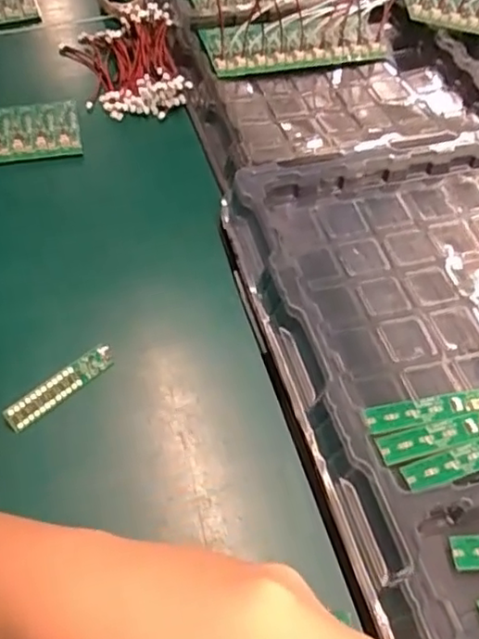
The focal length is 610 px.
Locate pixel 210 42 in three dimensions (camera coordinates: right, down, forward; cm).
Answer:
(-3.2, -30.0, 65.5)

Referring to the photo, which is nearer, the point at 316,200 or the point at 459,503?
the point at 459,503

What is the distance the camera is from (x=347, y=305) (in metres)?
0.456

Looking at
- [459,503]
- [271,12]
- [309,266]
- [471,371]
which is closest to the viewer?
[459,503]

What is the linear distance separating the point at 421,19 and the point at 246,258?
38.8cm

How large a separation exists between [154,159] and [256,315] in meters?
0.234

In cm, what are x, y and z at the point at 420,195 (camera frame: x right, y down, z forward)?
(15.5, -10.8, 54.2)

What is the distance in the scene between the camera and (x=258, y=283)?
1.492 feet

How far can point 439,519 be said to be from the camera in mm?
362

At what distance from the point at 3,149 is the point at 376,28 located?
0.427 metres

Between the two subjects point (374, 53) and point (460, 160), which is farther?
point (374, 53)

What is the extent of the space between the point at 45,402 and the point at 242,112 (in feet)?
1.208

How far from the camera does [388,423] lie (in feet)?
1.299

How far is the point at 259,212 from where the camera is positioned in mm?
468

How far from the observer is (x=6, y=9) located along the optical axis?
0.690 meters

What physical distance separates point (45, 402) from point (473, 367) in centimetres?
29.5

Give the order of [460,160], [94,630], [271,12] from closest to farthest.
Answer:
[94,630]
[460,160]
[271,12]

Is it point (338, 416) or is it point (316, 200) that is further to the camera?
point (316, 200)

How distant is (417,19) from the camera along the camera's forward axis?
2.208 feet

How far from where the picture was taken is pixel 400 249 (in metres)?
0.486

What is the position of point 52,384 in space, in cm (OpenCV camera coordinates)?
(-13.1, 4.5, 41.8)

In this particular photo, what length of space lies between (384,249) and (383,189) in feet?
0.226

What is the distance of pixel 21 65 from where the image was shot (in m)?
0.679
